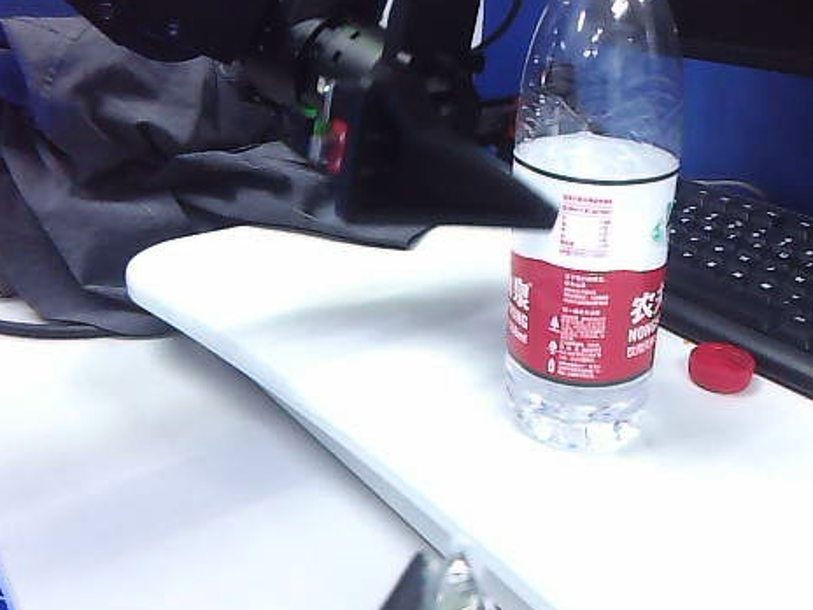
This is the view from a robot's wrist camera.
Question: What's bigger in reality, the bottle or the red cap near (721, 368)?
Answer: the bottle

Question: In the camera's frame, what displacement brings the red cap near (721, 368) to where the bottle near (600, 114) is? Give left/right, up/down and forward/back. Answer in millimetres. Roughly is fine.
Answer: left 73 millimeters / up 109 millimeters / back 112 millimeters

